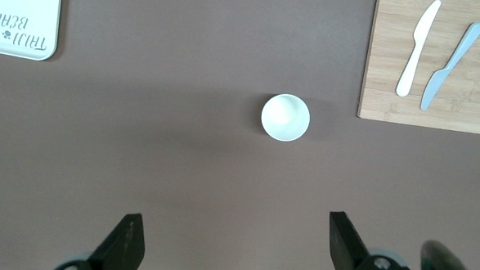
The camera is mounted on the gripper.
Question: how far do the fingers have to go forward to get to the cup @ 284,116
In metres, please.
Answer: Approx. 0.407 metres

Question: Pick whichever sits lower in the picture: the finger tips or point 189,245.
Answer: Point 189,245

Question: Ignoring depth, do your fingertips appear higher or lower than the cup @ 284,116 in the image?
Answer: Lower

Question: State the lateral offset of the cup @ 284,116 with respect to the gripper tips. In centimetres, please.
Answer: Right: 6.5 centimetres

